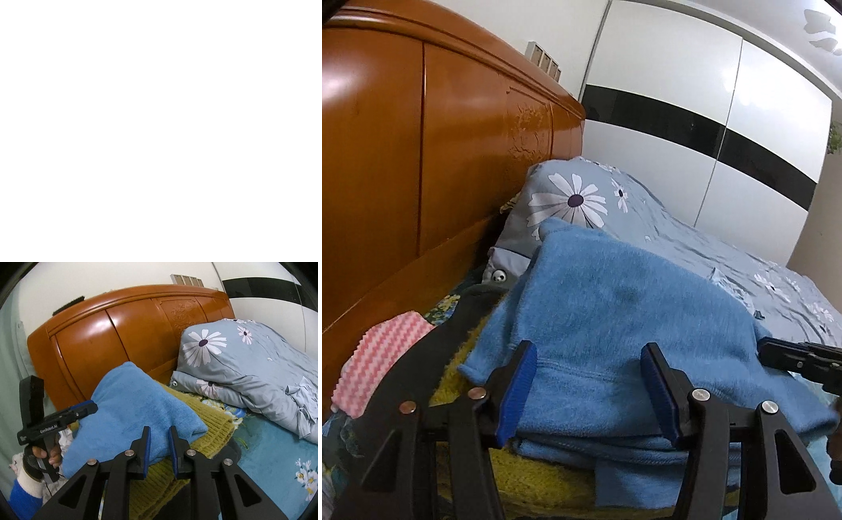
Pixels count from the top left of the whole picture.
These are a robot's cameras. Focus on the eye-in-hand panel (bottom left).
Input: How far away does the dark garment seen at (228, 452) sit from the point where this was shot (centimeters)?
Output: That's 13.9 centimeters.
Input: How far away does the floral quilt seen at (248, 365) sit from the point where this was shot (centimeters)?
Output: That's 39.2 centimeters.
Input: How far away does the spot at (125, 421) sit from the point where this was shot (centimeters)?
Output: That's 13.9 centimeters.
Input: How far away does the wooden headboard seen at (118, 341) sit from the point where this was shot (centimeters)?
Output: That's 48.7 centimeters.
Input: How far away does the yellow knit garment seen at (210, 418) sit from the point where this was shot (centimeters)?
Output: That's 12.9 centimeters.
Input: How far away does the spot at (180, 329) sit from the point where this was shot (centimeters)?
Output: That's 62.5 centimeters.
